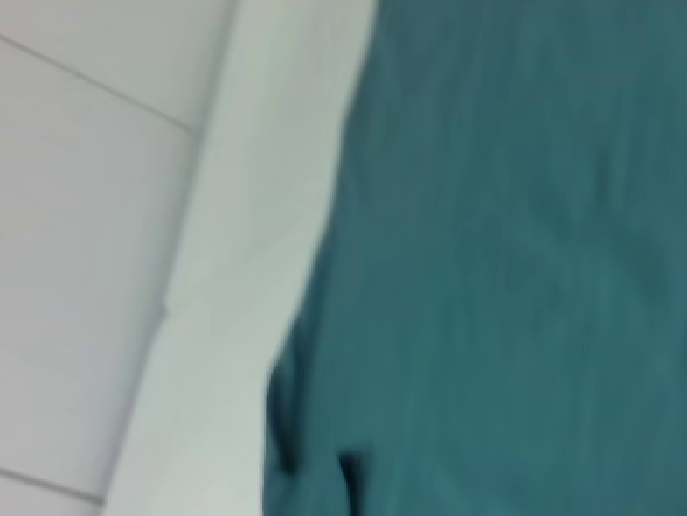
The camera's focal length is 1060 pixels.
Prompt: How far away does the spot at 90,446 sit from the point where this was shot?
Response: The spot at 90,446 is at a depth of 1.009 m.

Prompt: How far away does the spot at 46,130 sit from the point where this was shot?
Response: The spot at 46,130 is at a depth of 1.071 m.

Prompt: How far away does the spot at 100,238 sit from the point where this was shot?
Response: The spot at 100,238 is at a depth of 1.068 m.

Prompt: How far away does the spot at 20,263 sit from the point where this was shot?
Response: The spot at 20,263 is at a depth of 1.022 m.

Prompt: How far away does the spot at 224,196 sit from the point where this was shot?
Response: The spot at 224,196 is at a depth of 0.985 m.

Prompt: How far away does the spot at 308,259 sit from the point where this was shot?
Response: The spot at 308,259 is at a depth of 0.731 m.

